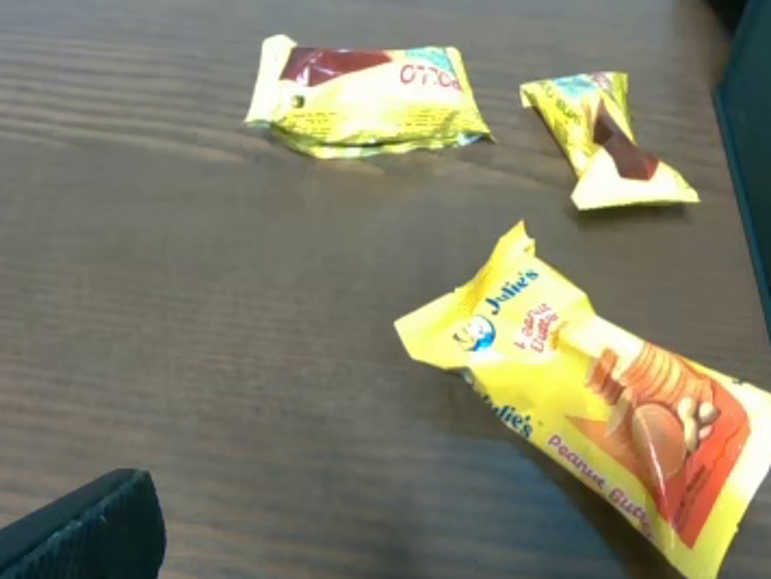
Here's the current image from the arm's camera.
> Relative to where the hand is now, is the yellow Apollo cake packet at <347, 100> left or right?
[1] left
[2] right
1
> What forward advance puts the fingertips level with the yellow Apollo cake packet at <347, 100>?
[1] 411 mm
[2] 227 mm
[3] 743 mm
2
